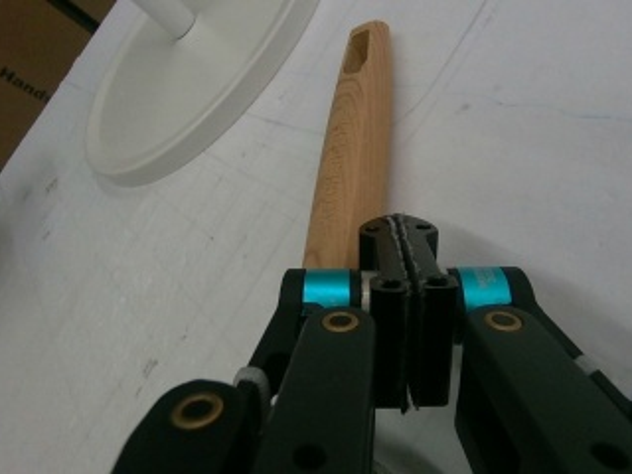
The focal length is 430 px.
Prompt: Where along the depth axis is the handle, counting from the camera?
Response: About 11.3 cm from the camera.

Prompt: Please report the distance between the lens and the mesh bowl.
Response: I don't see the mesh bowl anywhere in the frame.

